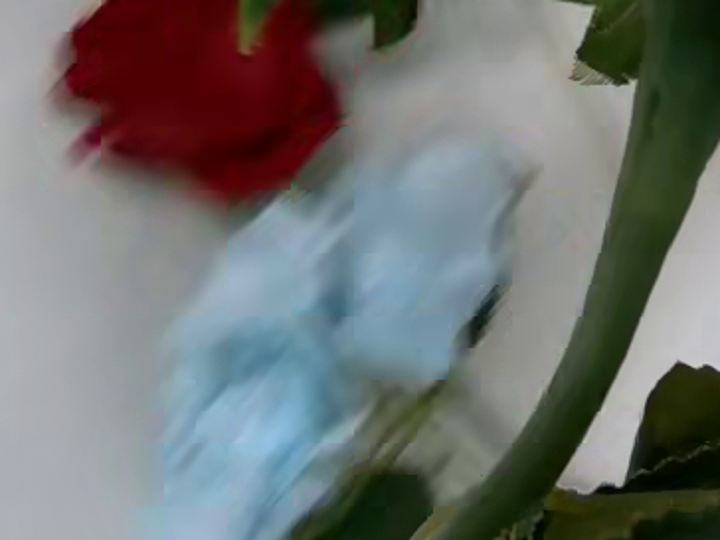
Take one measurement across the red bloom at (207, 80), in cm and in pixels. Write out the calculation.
Actual size ≈ 6.6 cm
Edge pixels: (101, 114), (309, 49)
Size in the image = √((309 - 101)² + (114 - 49)²) = 218 px
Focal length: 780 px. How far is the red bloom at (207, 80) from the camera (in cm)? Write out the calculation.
Depth = focal length × actual size / size in the image = 780 × 6.6 / 218 = 23.6 cm
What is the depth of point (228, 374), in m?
0.225
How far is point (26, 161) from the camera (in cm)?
25.8
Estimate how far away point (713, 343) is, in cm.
39.4
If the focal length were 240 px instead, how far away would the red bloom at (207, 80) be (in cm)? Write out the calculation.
Depth = focal length × actual size / size in the image = 240 × 6.6 / 218 = 7.3 cm
